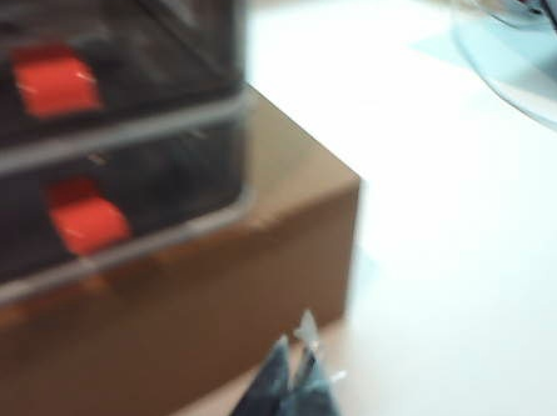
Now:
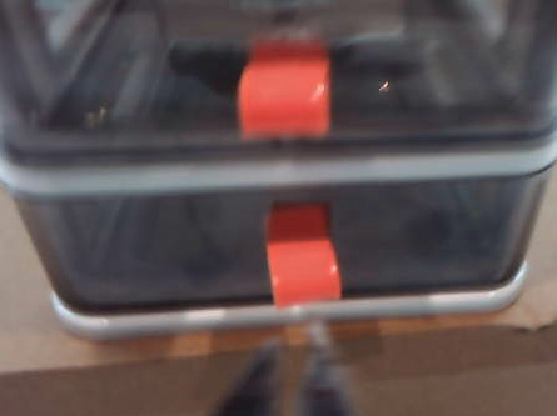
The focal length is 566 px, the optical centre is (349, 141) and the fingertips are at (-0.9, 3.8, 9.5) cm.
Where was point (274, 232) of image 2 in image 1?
[54, 202]
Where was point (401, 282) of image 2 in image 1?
[163, 219]
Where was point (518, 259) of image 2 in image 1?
[241, 181]
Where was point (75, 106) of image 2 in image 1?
out of view
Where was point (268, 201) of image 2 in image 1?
[39, 181]
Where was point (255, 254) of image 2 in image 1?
[41, 226]
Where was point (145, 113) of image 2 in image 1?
out of view
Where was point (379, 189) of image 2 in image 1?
[128, 152]
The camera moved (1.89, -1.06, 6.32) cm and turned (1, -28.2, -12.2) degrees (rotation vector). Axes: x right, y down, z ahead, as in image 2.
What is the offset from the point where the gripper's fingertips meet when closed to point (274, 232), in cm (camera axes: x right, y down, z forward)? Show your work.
Same point in image 1: (54, 202)
Lens distortion: small
With the camera's turn undone = (54, 202) rotated by (-1, 28.2, 12.2) degrees = (347, 176)
Disparity in x = 347 - 274 = 73 px
Pixels from centre = 347 - 349 = -2 px
Depth = (focal length × move right - pixels from centre × move ahead) / disparity = (566 × 1.89 - (-2) × 6.32) / 73 = (1069.74 - (-12.64)) / 73 = 1082.38 / 73 = 14.8 cm
Right of the camera = (x - centre x) × depth / focal length = (274 - 349) × 14.8 / 566 = -2.0 cm
Down from the camera = (y - centre y) × depth / focal length = (232 - 141) × 14.8 / 566 = 2.4 cm
Offset = (right, down, depth) - fingertips = (-2.0, 2.4, 14.8) - (-0.9, 3.8, 9.5) = (-1.1, -1.4, 5.3) cm
Is that point where the fingertips would close? no
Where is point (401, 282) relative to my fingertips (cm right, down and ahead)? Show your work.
Same point in image 1: (163, 219)
Lens distortion: small
With the camera's turn undone = (163, 219) rotated by (-1, 28.2, 12.2) degrees = (434, 216)
Disparity in y = 216 - 282 = -66 px
Pixels from centre = 216 - 141 = 75 px
Depth = (focal length × move down - pixels from centre × move ahead) / disparity = (566 × (-1.06) - 75 × 6.32) / (-66) = (-599.96 - 474) / (-66) = -1073.96 / (-66) = 16.3 cm
Right of the camera = (x - centre x) × depth / focal length = (401 - 349) × 16.3 / 566 = 1.5 cm
Down from the camera = (y - centre y) × depth / focal length = (282 - 141) × 16.3 / 566 = 4.1 cm
Offset = (right, down, depth) - fingertips = (1.5, 4.1, 16.3) - (-0.9, 3.8, 9.5) = (2.4, 0.3, 6.8) cm
Is that point where the fingertips would close? no
